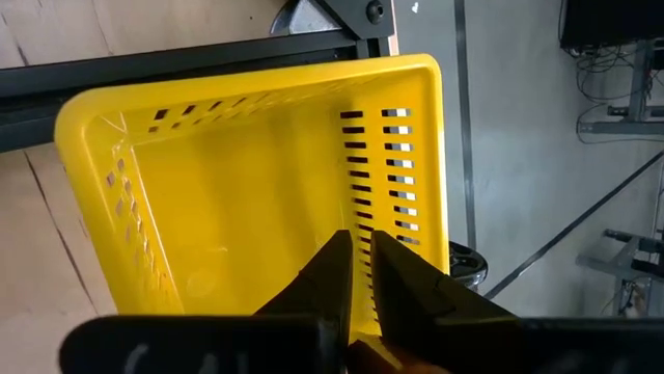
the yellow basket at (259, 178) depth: 14.5 cm.
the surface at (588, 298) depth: 274.8 cm.
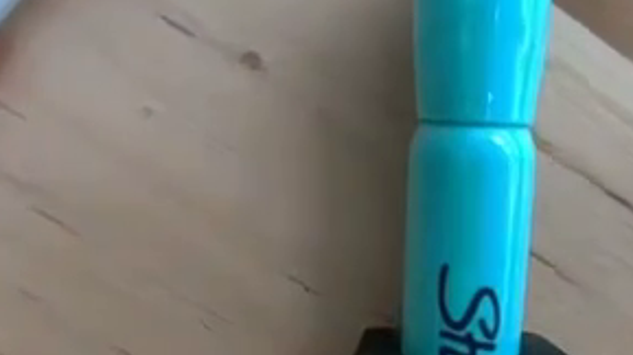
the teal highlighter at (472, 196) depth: 8.0 cm.
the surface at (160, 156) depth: 9.0 cm.
